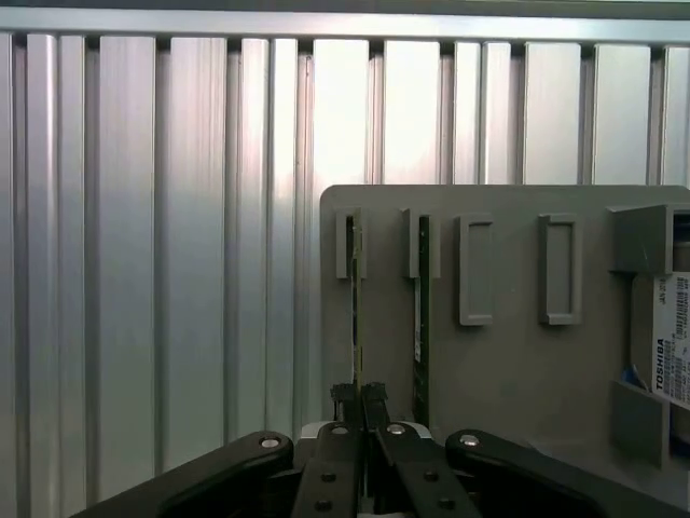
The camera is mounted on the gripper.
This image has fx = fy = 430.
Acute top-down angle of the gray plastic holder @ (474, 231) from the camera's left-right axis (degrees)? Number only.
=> 89
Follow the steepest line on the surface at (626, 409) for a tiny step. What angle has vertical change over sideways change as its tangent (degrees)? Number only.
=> 87
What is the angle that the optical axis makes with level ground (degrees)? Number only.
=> 90
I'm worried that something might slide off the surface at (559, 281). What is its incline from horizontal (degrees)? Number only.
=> 4
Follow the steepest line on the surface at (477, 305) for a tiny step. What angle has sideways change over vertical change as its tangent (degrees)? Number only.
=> 84
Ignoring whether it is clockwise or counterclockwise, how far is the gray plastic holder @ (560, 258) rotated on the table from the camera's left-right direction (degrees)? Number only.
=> 89
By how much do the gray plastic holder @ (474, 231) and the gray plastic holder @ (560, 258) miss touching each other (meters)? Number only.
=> 0.025
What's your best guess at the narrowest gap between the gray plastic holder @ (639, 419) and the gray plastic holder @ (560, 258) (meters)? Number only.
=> 0.040
